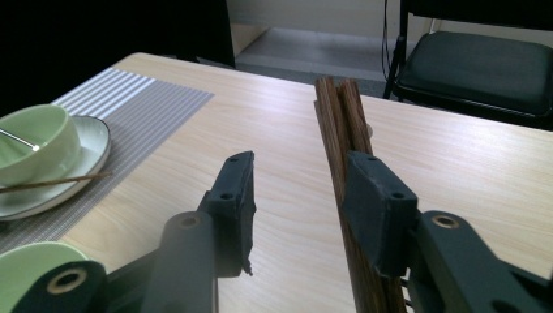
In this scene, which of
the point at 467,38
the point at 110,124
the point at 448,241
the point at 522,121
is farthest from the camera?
the point at 467,38

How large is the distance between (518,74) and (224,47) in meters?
1.241

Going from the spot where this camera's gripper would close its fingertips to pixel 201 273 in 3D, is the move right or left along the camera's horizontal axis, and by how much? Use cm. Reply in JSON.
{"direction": "left", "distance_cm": 2.3}

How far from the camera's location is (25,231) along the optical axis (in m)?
0.335

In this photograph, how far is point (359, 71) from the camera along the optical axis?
1647mm

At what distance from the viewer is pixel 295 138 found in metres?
0.388

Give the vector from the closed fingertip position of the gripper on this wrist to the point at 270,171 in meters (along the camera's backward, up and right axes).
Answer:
(-0.241, -0.010, -0.015)

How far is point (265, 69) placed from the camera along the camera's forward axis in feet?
5.917

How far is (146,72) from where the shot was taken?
0.578 metres

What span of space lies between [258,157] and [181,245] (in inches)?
12.35

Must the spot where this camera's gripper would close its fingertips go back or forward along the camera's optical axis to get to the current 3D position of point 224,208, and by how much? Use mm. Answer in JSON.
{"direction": "back", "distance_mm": 39}

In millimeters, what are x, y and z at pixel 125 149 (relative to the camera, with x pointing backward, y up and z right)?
(-419, 11, -222)

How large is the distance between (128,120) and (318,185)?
0.340m

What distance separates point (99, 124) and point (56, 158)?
90 mm

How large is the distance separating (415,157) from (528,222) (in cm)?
12.0

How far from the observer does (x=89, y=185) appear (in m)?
0.376

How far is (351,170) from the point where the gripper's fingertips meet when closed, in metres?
0.025

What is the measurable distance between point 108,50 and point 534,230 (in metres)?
1.745

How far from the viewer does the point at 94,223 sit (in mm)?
331

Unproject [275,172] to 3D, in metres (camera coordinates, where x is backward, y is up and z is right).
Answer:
(-0.351, -0.020, 0.001)

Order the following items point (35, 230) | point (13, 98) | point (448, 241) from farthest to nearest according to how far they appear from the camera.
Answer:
point (13, 98), point (35, 230), point (448, 241)

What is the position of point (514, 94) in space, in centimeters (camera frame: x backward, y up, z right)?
(-72.9, 16.1, 62.1)

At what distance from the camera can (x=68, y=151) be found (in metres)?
0.361

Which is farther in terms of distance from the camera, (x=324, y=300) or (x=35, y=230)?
(x=35, y=230)

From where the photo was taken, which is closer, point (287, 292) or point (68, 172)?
point (287, 292)

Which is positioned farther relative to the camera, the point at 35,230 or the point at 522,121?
the point at 522,121

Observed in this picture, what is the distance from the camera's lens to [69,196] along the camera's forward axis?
0.343m
